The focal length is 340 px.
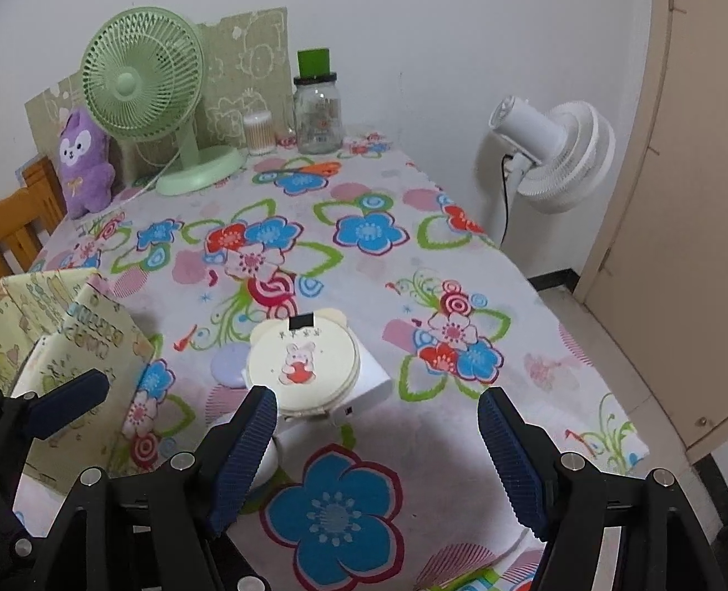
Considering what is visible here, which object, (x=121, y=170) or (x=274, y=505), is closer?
(x=274, y=505)

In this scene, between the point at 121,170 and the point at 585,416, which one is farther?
the point at 121,170

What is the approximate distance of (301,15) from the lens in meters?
0.475

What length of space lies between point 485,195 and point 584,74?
49.1 centimetres

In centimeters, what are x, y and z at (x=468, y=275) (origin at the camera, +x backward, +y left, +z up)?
(-31.3, -9.9, 1.9)

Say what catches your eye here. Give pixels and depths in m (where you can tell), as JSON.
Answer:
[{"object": "white box", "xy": [368, 392], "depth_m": 0.205}, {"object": "yellow fabric bin", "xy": [74, 323]}, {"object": "lilac oval case", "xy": [228, 365], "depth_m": 0.246}]

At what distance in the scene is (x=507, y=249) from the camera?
1.080 m

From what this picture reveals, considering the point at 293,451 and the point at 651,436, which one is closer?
the point at 293,451

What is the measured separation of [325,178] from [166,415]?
380 millimetres

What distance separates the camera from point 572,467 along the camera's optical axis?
6.4cm

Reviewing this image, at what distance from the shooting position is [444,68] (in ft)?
2.010

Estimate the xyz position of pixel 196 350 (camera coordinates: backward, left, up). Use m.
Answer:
(-0.260, 0.141, -0.045)

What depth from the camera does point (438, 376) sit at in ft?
0.762

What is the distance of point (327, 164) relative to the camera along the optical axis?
0.514m

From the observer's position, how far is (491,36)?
1.851 ft

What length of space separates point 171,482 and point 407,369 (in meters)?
0.194

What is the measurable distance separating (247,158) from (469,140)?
52.5 cm

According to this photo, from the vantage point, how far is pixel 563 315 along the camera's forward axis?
122.5cm
